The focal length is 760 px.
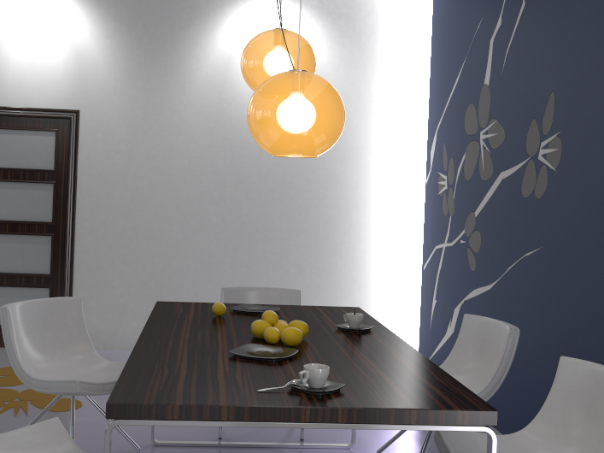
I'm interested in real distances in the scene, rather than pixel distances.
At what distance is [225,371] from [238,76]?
14.4 ft

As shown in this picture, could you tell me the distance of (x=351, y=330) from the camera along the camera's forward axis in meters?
3.45

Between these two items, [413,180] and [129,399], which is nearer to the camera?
[129,399]

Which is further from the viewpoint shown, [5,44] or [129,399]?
[5,44]

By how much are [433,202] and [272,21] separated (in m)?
2.10

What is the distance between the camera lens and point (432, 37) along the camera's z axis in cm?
639

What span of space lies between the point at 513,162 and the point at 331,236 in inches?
92.4

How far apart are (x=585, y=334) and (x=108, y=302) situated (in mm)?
4104

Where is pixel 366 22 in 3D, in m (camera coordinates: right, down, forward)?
(0.56, -1.80, 6.66)

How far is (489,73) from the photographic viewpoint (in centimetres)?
508

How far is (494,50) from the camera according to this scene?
4.99 m

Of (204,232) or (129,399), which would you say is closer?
(129,399)

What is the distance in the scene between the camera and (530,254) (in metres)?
4.35

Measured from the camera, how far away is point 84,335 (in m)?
3.99

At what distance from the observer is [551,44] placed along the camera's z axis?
417cm

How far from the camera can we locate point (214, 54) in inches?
256

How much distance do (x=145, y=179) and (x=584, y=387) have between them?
443cm

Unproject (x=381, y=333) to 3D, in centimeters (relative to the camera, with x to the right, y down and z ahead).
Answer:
(36, 48, 344)

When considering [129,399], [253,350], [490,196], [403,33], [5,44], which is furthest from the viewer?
[403,33]

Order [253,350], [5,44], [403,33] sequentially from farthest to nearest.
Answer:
1. [403,33]
2. [5,44]
3. [253,350]

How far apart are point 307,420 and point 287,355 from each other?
25.0 inches

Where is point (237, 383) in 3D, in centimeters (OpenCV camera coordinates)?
(-20, 50, 241)

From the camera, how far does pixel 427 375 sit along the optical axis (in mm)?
2651
